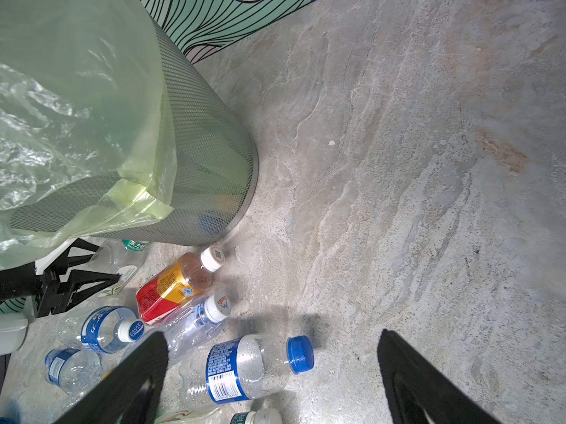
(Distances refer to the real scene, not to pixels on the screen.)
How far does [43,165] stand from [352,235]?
0.28m

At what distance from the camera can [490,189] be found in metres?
0.25

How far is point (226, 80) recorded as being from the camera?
17.65 inches

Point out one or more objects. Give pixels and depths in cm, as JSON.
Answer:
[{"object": "bin", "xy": [201, 165], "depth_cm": 25.2}]

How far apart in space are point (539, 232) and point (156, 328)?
0.45 m

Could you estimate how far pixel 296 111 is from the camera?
36.4 centimetres

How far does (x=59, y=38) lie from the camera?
4.32 inches

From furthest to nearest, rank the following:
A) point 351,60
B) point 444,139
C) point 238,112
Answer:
point 238,112, point 351,60, point 444,139

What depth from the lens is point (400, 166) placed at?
11.30 inches

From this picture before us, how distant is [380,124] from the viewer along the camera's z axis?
30.8cm

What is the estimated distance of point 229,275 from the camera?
1.115 feet

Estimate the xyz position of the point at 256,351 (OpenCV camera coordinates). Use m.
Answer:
(-0.029, 0.142, 0.260)

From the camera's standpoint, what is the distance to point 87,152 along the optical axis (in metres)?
0.13

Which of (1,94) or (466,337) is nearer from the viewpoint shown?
(1,94)

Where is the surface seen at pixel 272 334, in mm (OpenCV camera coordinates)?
(-14, 143, 298)

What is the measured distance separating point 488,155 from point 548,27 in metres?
0.14

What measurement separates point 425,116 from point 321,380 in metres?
0.30

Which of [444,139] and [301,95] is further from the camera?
[301,95]
